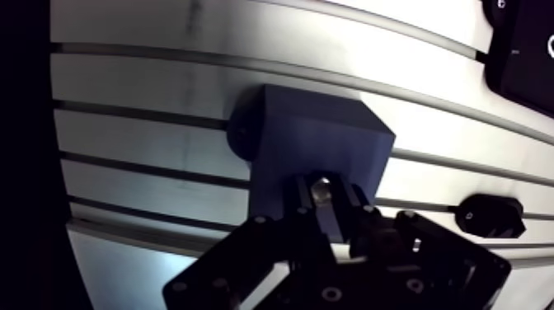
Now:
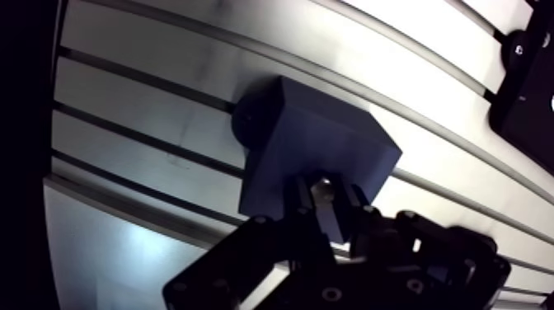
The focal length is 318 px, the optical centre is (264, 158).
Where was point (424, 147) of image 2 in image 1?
[425, 124]
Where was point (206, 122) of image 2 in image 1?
[204, 143]
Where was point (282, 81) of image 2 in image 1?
[265, 89]
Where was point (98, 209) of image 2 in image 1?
[122, 243]
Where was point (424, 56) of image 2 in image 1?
[405, 32]
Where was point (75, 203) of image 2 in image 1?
[100, 241]
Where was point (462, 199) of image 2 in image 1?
[477, 165]
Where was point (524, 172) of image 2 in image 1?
[535, 126]
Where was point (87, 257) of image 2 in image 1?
[122, 289]
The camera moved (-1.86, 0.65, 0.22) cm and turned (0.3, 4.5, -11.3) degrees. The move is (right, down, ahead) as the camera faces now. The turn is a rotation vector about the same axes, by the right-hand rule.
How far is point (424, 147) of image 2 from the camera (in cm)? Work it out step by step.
In image 1: (425, 124)
Lens distortion: too large to triangulate
Depth ~ 24.4 cm
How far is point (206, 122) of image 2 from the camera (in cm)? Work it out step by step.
In image 1: (204, 143)
Lens distortion: small
Without the rotation = (204, 143) rotated by (-0.3, -4.5, 11.3) degrees = (182, 130)
Disparity in x = 182 - 206 = -24 px
Pixels from centre = 182 - 264 = -82 px
Depth = (focal length * move right - pixels from centre * move ahead) / disparity = (318 * (-1.86) - (-82) * 0.22) / (-24) = (-591.48 - (-18.04)) / (-24) = -573.44 / (-24) = 23.9 cm
